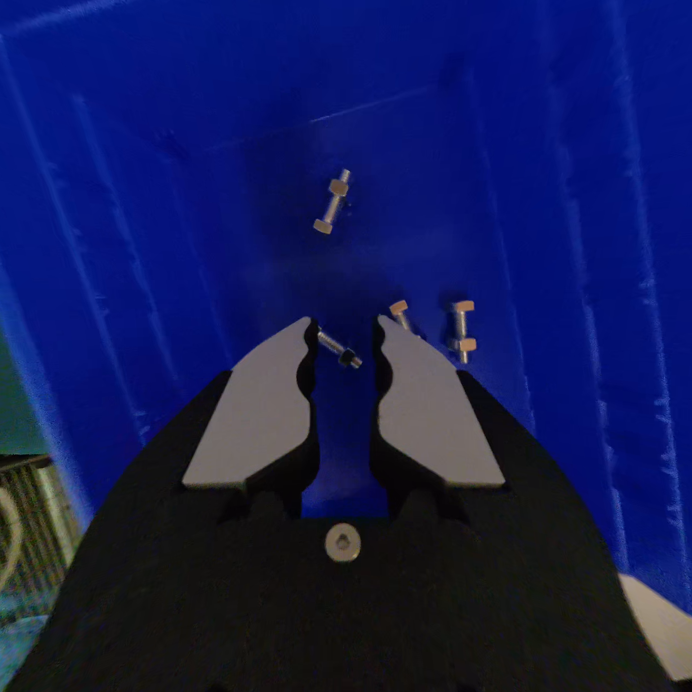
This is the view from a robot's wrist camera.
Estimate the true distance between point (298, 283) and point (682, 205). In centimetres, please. 16.2 cm.
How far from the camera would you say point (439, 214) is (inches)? 6.8 in.
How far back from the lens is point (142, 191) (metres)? 0.142 m.
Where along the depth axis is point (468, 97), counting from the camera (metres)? 0.164 m.
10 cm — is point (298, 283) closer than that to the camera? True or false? False.
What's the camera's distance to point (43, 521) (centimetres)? 93.3 cm.
